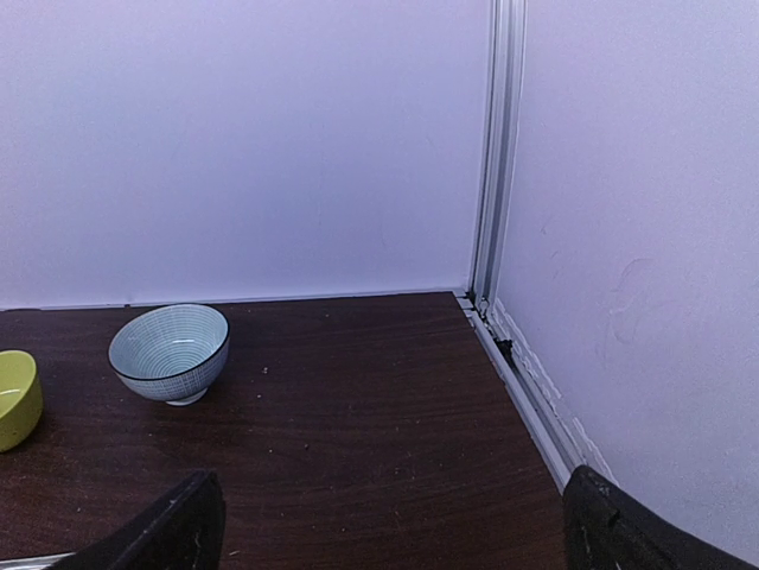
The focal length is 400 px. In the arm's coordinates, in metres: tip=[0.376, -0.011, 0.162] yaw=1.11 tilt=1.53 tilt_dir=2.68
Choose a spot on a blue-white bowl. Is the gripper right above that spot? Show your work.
Blue-white bowl: pixel (167, 353)
Going straight down, the gripper lands: below the picture
Gap right in the picture: about -0.206 m
Gap up in the picture: about 0.213 m
Picture right, in the arm's axes = (cos(yaw), sin(yaw)) = (cos(1.11), sin(1.11)) = (0.445, 0.896)
Picture up, in the arm's axes = (-sin(yaw), cos(yaw)) = (-0.896, 0.445)
Move = gap right * picture right + gap up * picture up = -0.206 * (0.445, 0.896) + 0.213 * (-0.896, 0.445) = (-0.283, -0.090) m
Target = tip + move = (0.376, -0.011) + (-0.283, -0.090) = (0.093, -0.101) m
Length of the move = sqrt((-0.283)^2 + (-0.090)^2) = 0.297 m
Lined up (within 0.02 m)? 0.297 >= 0.02, so no
